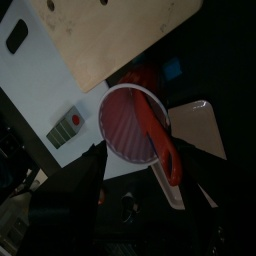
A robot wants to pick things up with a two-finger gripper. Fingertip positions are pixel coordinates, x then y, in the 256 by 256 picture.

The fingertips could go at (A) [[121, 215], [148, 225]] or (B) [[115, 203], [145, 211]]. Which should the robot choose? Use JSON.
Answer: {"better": "B", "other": "misses"}

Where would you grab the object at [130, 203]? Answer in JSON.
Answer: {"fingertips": [[116, 203], [142, 209]]}

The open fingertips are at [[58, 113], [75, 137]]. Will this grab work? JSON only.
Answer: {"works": true}

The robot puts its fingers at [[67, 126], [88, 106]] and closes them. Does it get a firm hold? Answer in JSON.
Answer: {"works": false, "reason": "finger_hits_object"}

